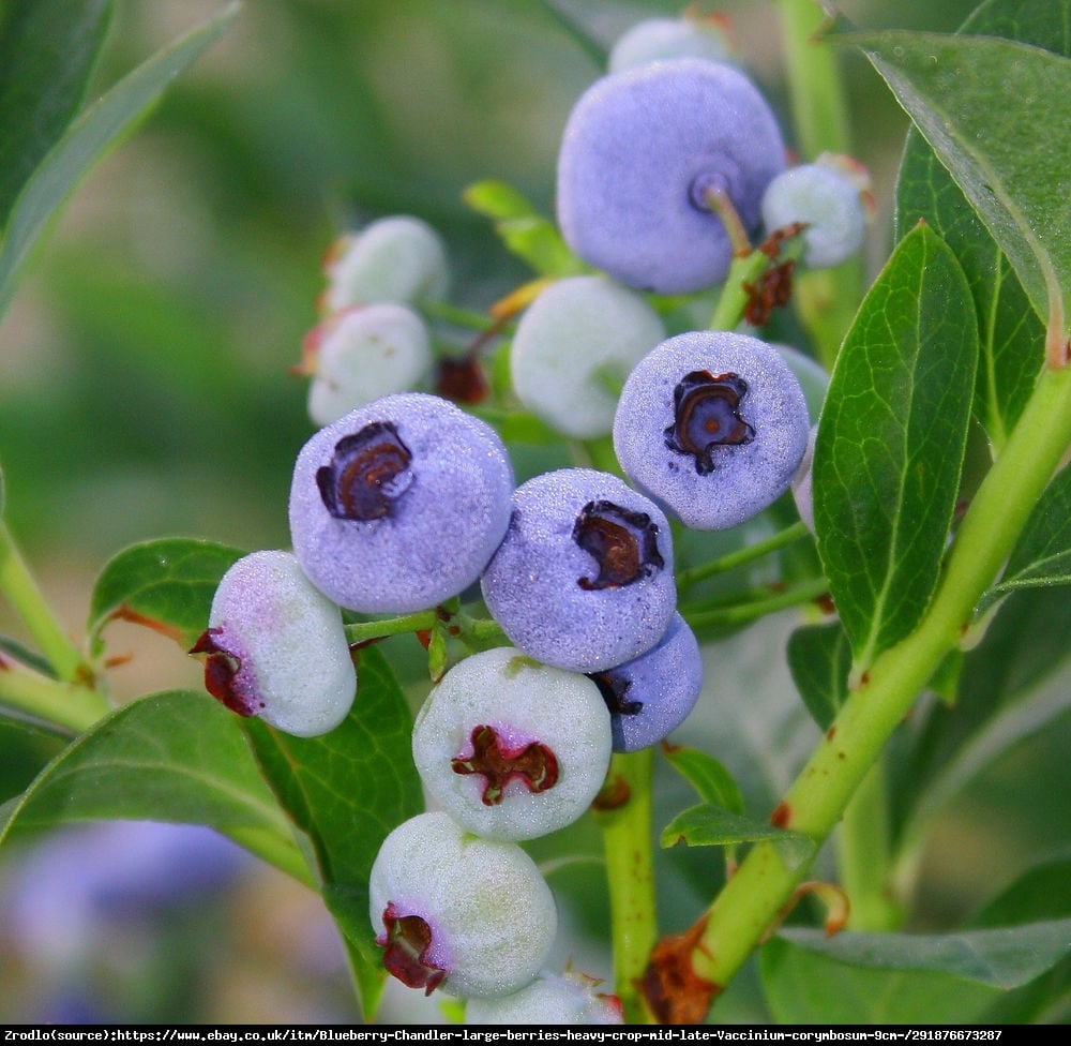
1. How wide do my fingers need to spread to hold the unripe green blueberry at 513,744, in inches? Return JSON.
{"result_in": 0.6}
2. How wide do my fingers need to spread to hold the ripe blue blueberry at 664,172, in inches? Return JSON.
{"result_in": 0.7}
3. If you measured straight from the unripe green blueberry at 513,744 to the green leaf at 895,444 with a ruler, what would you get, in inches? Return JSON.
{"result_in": 1.6}
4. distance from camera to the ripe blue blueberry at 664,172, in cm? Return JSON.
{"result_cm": 18.1}
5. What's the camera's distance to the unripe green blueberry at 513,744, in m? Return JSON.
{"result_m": 0.150}
